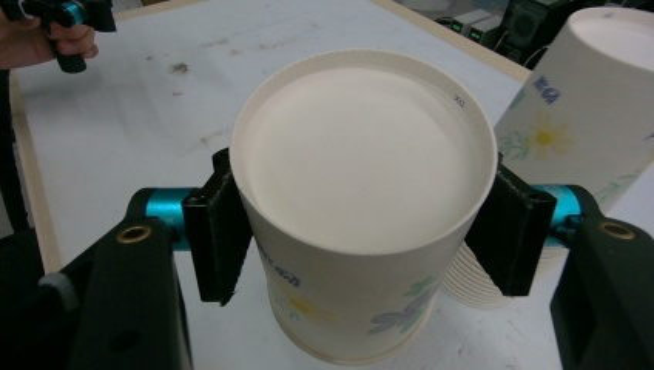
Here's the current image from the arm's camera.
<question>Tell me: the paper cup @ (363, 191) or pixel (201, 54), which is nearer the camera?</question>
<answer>the paper cup @ (363, 191)</answer>
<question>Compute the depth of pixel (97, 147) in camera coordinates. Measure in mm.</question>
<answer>330 mm</answer>
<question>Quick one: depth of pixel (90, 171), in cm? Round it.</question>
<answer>31 cm</answer>
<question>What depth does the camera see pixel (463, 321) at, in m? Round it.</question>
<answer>0.23 m</answer>
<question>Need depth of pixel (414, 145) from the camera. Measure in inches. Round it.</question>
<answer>3 in</answer>
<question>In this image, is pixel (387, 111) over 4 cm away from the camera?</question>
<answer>yes</answer>
